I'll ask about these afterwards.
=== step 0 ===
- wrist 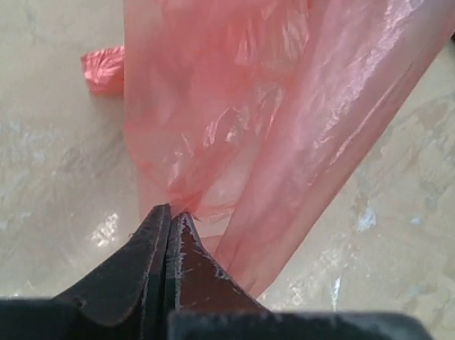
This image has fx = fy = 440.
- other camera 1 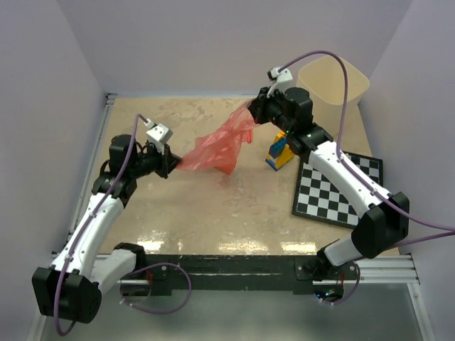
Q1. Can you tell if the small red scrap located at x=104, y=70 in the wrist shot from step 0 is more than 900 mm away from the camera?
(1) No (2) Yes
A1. (1) No

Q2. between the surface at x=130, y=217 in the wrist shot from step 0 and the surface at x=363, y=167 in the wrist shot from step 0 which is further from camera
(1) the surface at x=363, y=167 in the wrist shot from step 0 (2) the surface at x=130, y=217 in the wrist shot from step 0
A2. (1) the surface at x=363, y=167 in the wrist shot from step 0

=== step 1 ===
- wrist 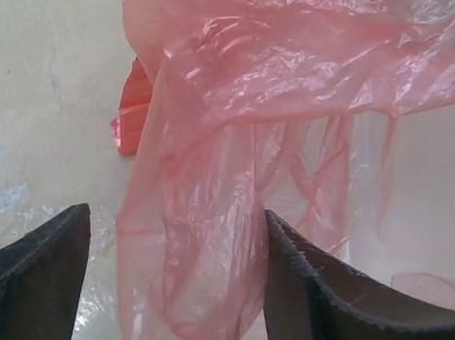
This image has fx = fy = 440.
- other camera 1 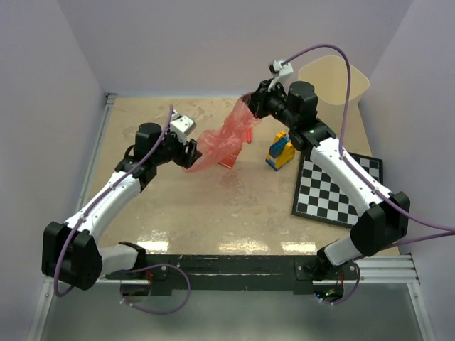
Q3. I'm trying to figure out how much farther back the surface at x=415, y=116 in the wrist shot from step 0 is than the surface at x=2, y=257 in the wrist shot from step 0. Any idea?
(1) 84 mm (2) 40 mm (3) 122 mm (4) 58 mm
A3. (3) 122 mm

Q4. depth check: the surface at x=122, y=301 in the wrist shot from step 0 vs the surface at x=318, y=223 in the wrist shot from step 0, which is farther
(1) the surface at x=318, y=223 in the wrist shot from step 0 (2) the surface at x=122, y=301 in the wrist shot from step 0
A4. (1) the surface at x=318, y=223 in the wrist shot from step 0

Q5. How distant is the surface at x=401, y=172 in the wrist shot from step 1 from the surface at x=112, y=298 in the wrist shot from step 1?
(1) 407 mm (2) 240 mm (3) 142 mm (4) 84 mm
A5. (2) 240 mm

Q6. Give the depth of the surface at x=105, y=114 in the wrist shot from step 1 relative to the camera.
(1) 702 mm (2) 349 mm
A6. (2) 349 mm

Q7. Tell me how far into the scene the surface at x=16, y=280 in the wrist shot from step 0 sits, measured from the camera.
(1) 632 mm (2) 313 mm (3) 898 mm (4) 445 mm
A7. (2) 313 mm

